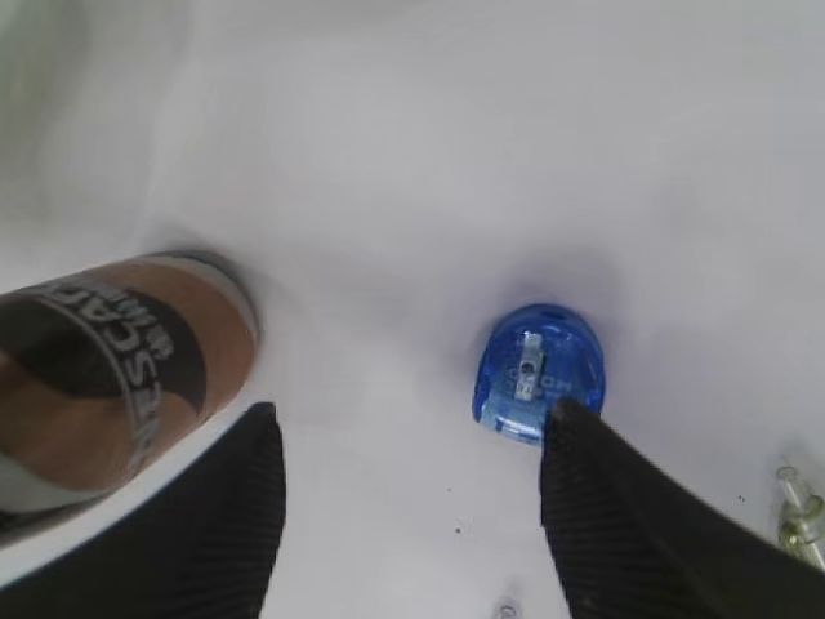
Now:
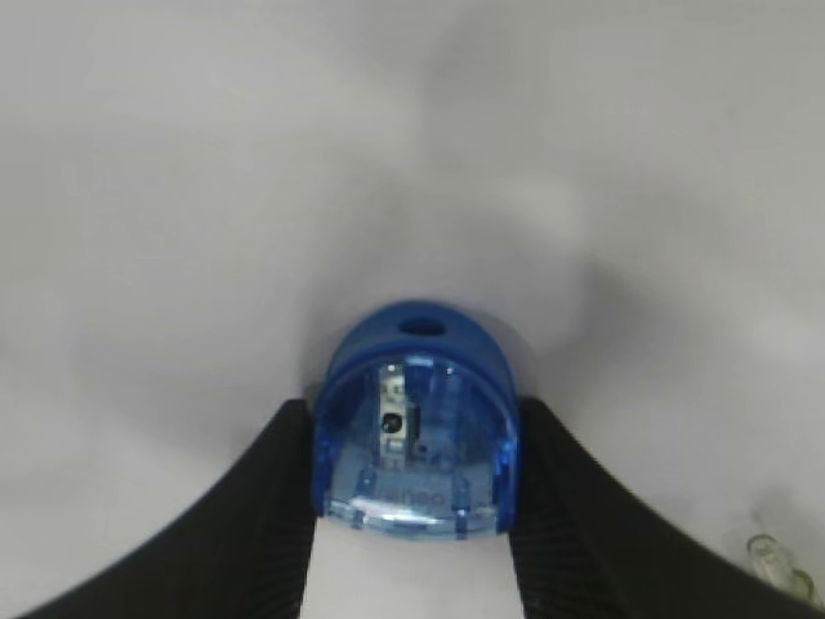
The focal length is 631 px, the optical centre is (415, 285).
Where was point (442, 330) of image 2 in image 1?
[564, 318]
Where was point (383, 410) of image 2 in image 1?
[523, 361]
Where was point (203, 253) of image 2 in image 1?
[421, 268]
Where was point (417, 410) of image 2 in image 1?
[544, 359]
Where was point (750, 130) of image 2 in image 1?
[745, 205]
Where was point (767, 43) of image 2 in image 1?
[752, 158]
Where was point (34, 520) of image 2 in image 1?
[292, 436]
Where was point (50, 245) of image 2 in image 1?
[335, 262]
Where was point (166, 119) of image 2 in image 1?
[411, 193]
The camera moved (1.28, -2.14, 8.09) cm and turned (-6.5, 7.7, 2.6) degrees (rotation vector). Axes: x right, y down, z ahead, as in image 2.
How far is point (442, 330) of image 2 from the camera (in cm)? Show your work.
Match in image 1: (564, 318)
Lens distortion: small
Without the rotation = (564, 318) rotated by (6.5, -7.7, -2.6) degrees = (476, 242)
Parallax in y = 242 - 330 = -88 px
Pixels from centre = 242 - 285 = -43 px
Depth = (focal length · move down - pixels from centre · move ahead) / parallax = (631 · (-2.14) - (-43) · 8.09) / (-88) = (-1350.34 - (-347.87)) / (-88) = -1002.47 / (-88) = 11.4 cm
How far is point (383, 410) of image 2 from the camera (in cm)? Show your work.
Match in image 1: (523, 361)
Lens distortion: small
Without the rotation = (523, 361) rotated by (6.5, -7.7, -2.6) degrees = (438, 285)
Parallax in y = 285 - 410 = -125 px
Pixels from centre = 285 - 285 = 0 px
Depth = (focal length · move down - pixels from centre · move ahead) / parallax = (631 · (-2.14) - 0 · 8.09) / (-125) = (-1350.34 - 0) / (-125) = -1350.34 / (-125) = 10.8 cm
